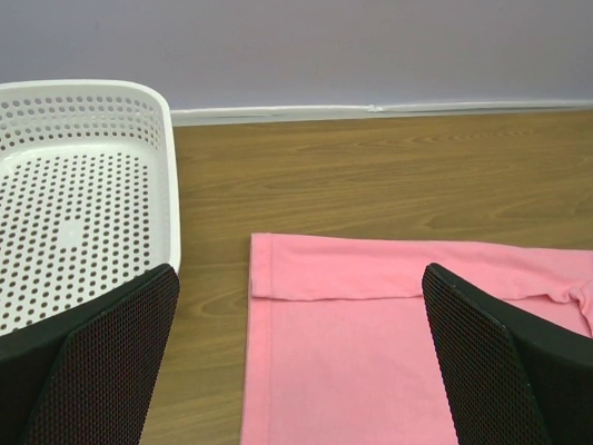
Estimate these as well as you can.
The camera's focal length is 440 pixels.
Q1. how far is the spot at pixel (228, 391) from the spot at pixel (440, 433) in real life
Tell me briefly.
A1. ~19.7 cm

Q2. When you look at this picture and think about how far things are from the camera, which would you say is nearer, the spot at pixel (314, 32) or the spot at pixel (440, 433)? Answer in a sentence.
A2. The closer one is the spot at pixel (440, 433).

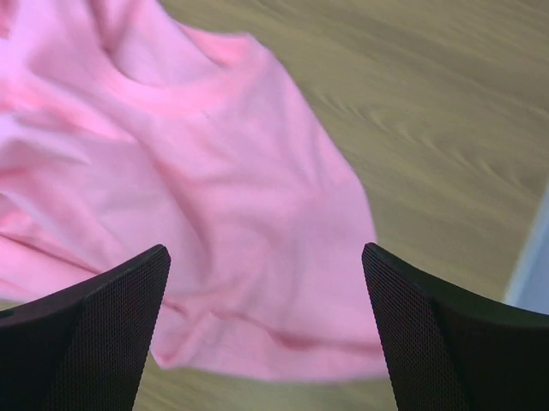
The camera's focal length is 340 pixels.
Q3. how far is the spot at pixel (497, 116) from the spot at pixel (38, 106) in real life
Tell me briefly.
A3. ~34.8 cm

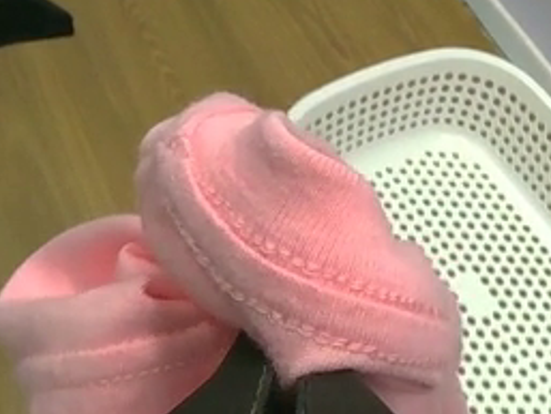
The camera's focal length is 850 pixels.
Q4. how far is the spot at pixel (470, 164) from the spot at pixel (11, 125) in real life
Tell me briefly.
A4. ~39.1 cm

